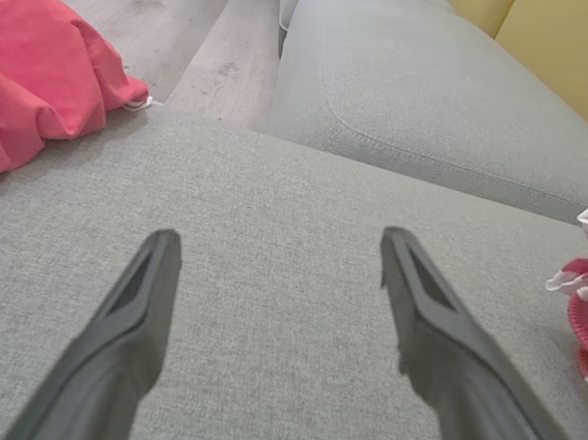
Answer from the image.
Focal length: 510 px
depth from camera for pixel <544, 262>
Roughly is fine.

Close to 15 inches.

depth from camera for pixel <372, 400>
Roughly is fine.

Close to 9 inches.

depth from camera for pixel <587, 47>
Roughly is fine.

Close to 44 inches.

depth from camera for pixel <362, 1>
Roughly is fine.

Close to 45 inches.

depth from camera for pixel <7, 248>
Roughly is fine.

Close to 9 inches.

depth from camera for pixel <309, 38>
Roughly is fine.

Close to 38 inches.

